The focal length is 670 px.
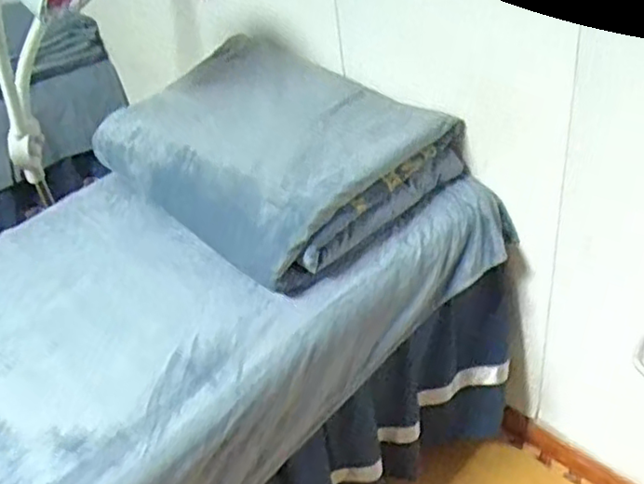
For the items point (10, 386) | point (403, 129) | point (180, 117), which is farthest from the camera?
point (180, 117)

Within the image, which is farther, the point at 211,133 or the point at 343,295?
the point at 211,133

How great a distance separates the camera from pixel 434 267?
1.11 metres

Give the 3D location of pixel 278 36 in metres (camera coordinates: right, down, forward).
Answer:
(-0.091, -0.433, 1.420)

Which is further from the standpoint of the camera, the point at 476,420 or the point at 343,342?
the point at 476,420

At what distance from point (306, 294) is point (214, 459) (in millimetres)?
278

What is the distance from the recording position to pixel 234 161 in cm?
110.3

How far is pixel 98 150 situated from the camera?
1.34 metres

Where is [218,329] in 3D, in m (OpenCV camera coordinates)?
(-0.155, 0.130, 1.001)

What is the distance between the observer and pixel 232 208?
109.4 centimetres

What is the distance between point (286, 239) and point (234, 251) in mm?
120

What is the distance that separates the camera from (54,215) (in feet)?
4.47

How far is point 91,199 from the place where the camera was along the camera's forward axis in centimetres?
135.6

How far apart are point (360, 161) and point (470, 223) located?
22.5cm

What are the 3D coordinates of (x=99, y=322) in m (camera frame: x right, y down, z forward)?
(-0.359, 0.130, 1.083)

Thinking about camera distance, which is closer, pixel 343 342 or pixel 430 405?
pixel 343 342

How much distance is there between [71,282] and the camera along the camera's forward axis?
1163 mm

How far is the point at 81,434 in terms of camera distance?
2.919ft

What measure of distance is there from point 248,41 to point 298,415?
813mm

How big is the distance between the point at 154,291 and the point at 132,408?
25.5 cm

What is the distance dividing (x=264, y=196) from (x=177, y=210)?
22.8 cm

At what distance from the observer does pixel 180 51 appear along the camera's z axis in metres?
1.75

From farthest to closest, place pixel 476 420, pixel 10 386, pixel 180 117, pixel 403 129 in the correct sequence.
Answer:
pixel 476 420
pixel 180 117
pixel 403 129
pixel 10 386
